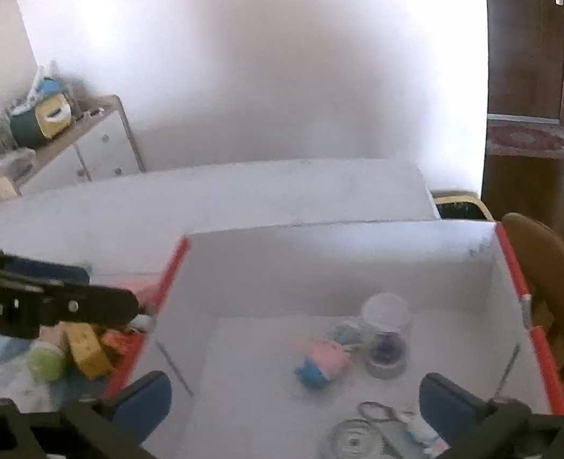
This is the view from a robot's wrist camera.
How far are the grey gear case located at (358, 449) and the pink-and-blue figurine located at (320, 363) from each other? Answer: Best guess: 7.5 cm.
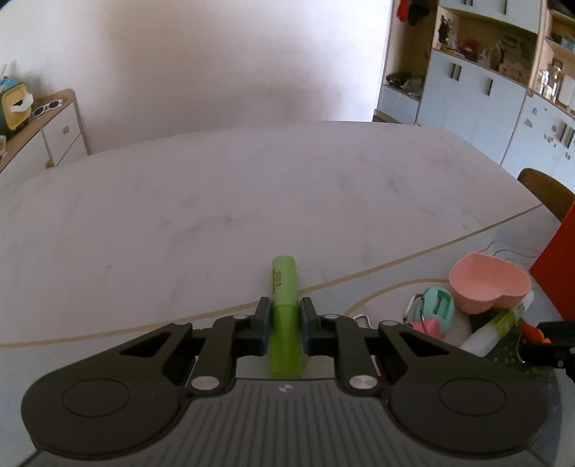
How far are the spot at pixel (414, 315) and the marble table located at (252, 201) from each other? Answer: Best guess: 18.6 cm.
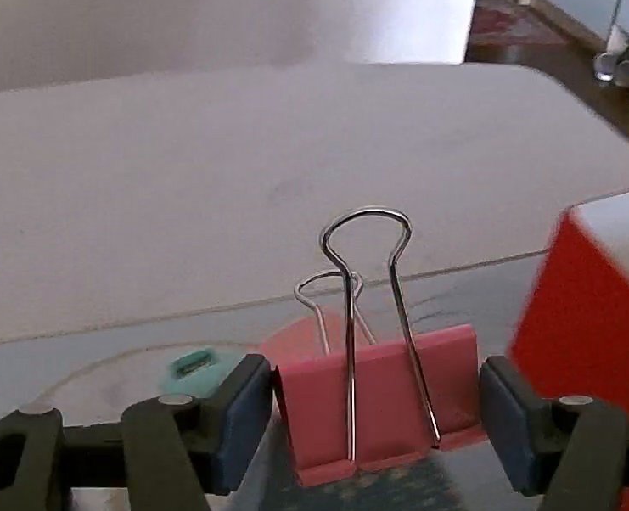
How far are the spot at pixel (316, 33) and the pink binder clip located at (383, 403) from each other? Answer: Best guess: 121.9 cm.
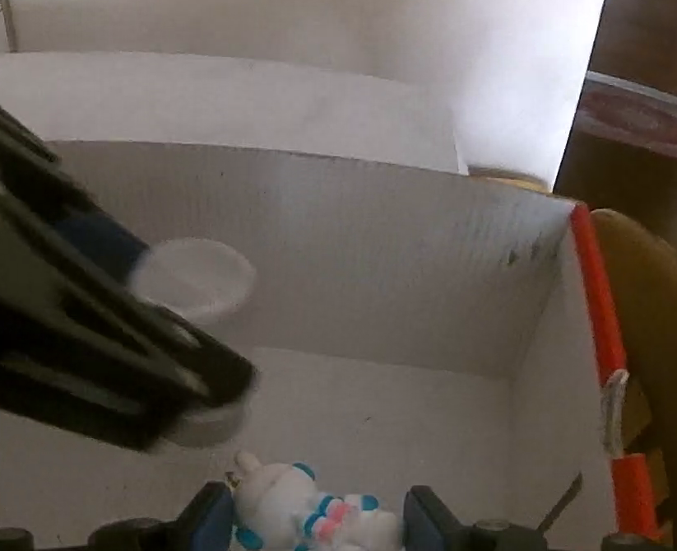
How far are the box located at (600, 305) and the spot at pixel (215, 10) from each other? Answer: Best guess: 114.7 cm.
